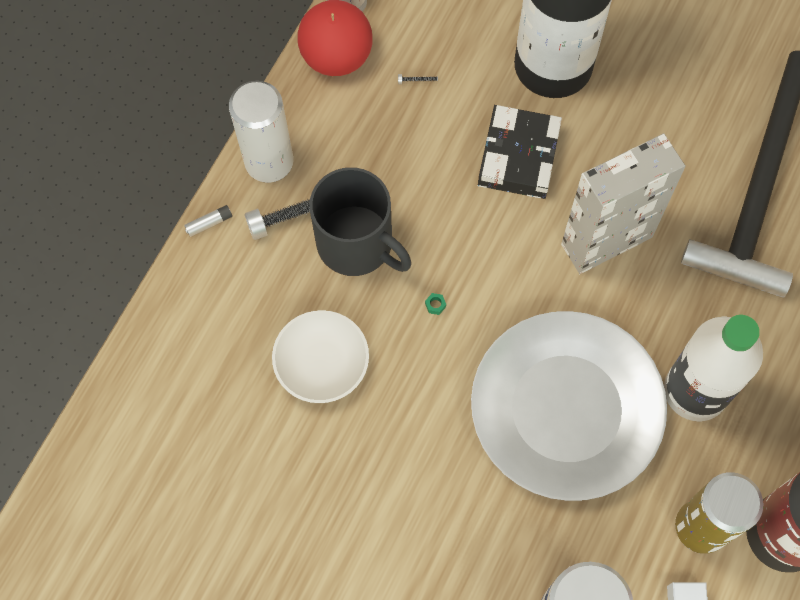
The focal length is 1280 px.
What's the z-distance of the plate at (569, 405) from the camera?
1.29 m.
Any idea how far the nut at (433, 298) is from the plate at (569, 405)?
About 0.18 m, straight-line.
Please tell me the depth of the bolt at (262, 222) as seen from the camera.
1.33 m.
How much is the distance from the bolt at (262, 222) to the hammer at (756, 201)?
~0.52 m
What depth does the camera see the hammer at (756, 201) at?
Close to 1.34 m.
